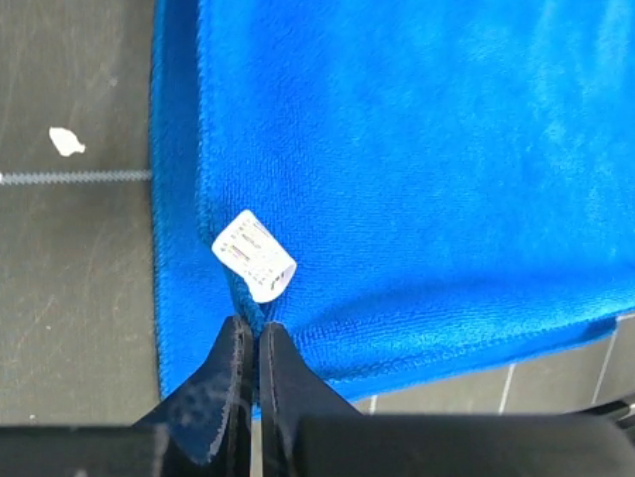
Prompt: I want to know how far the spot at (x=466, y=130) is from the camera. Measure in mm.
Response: Maybe 253 millimeters.

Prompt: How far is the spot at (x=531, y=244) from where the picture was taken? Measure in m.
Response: Maybe 0.268 meters.

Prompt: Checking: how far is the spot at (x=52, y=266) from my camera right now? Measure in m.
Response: It's about 0.189 meters away.

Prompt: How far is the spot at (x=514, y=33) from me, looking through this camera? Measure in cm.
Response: Somewhere near 26.5 centimeters.

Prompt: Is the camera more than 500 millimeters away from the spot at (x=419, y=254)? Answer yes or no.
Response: No

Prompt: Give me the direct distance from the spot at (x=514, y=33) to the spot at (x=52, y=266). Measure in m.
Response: It's about 0.224 meters.

